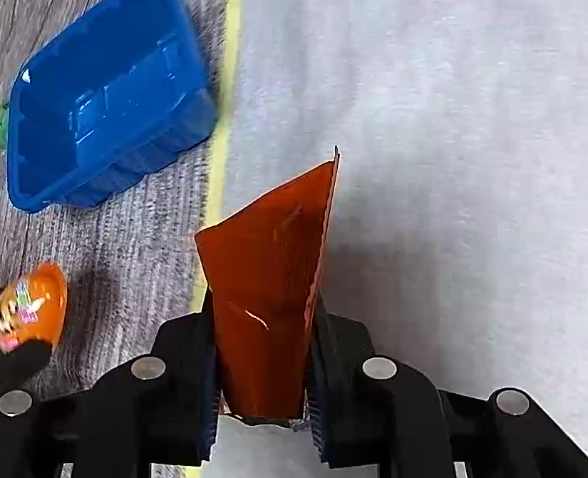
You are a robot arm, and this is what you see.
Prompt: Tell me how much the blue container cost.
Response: Can't tell its price from a photo.

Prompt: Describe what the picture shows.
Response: Seen from above, black gripper fingers hold a reddish-orange packet over a light grey cloth with a yellowish edge, while a blue plastic container and another orange item sit on a brownish-grey textured surface at the left.

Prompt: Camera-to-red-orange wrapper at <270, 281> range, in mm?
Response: 103

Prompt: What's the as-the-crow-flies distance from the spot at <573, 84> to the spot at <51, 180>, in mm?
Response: 302

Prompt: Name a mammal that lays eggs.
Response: The platypus is a mammal that lays eggs.

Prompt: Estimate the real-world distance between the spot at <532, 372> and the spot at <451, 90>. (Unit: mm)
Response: 131

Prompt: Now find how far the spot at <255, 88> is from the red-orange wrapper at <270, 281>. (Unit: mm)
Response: 162

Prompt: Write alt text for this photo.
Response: A black gripper holds a shiny red-orange packet above a pale cloth, with a blue bin nearby.

